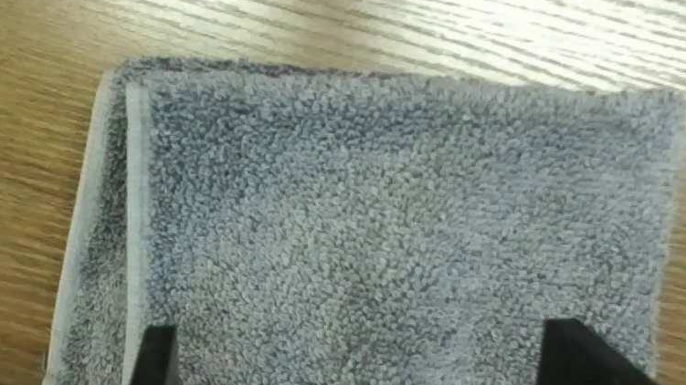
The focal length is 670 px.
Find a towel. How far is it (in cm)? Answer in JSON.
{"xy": [381, 216], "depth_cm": 22.4}
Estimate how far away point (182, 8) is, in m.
0.226
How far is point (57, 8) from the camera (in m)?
0.229
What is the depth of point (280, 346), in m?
0.229
